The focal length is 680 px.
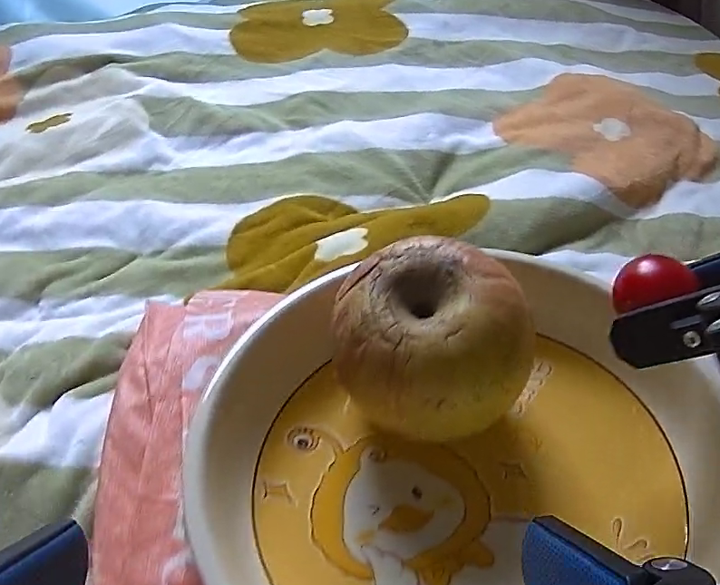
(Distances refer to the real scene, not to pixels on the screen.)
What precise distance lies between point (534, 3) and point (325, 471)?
106.0 centimetres

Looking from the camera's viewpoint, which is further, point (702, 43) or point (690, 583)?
point (702, 43)

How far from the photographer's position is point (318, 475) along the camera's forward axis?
0.24 meters

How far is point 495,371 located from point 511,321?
0.058 feet

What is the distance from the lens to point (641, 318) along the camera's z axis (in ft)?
0.63

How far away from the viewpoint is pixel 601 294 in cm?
27.0

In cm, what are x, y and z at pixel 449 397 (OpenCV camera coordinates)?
(2.8, 3.3, 21.1)

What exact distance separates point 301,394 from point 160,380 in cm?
5.9

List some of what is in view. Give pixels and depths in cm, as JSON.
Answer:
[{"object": "wrinkled yellow apple", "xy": [432, 354], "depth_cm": 21.1}, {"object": "flowered quilt", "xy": [46, 177], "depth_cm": 73.9}, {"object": "cream plate", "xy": [218, 467], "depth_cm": 21.9}, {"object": "orange printed bag", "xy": [137, 521], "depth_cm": 21.7}]

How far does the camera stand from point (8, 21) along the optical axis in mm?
1274

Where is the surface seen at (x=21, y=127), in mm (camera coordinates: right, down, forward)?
(-454, -237, 822)

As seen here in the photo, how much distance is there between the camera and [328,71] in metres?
0.88

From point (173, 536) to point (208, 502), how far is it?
0.02 m

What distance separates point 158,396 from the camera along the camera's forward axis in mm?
261

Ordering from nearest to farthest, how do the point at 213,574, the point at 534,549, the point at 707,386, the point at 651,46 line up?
the point at 534,549
the point at 213,574
the point at 707,386
the point at 651,46

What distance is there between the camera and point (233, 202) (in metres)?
0.70

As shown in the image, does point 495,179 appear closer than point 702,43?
Yes

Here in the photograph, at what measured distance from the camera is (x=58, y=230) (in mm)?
668
